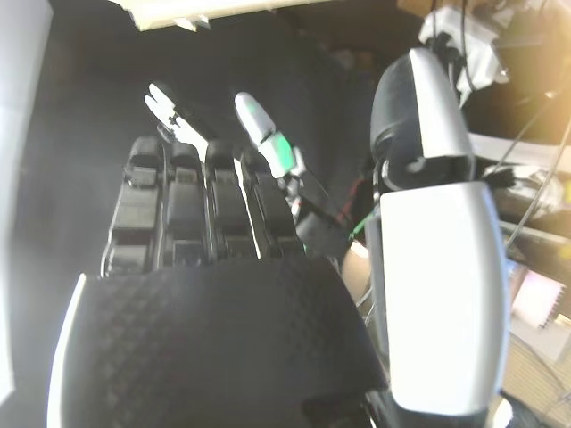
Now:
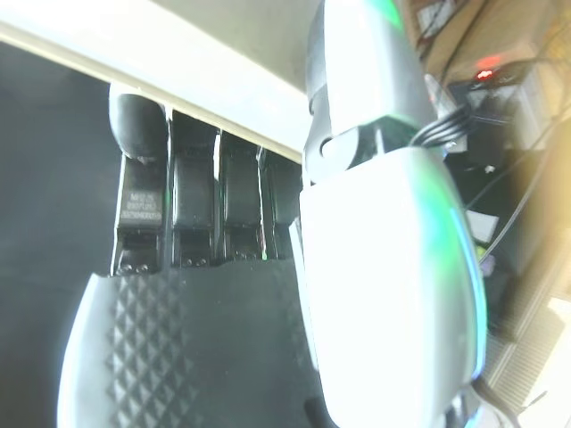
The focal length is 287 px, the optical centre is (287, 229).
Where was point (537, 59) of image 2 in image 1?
out of view
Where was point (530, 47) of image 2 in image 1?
out of view
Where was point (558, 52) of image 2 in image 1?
out of view
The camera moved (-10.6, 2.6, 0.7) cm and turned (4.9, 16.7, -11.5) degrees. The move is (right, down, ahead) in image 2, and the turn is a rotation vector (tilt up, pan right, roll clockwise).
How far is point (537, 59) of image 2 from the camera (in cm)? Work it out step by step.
Match in image 1: out of view, so can't triangulate
Depth by eye ≈ 44.0 cm
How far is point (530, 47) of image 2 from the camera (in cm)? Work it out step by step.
Match in image 1: out of view, so can't triangulate
Depth by eye ≈ 43.3 cm
